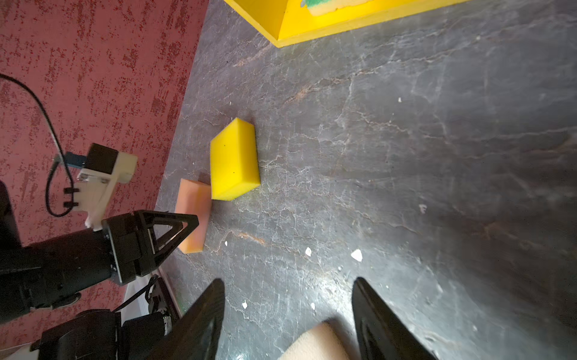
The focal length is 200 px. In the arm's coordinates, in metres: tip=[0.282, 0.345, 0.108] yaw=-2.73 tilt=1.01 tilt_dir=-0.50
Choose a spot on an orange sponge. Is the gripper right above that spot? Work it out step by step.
Orange sponge: at (193, 200)
Where the gripper would land: (365, 266)
Gap right in the picture ≈ -0.255 m
Gap up in the picture ≈ 0.072 m
Picture right, in the arm's axes = (cos(yaw), sin(yaw)) = (cos(-2.73), sin(-2.73)) = (-0.916, -0.400)
Picture up, in the arm's axes = (-sin(yaw), cos(yaw)) = (0.400, -0.916)
Move = gap right × picture right + gap up × picture up = -0.255 × (-0.916, -0.400) + 0.072 × (0.400, -0.916) = (0.262, 0.036) m
New position = tip + move = (0.282, 0.345) + (0.262, 0.036) = (0.544, 0.381) m
Distance to move = √(0.262² + 0.036²) = 0.264 m
Lined up (within 0.02 m)? 0.264 ≥ 0.02, so no
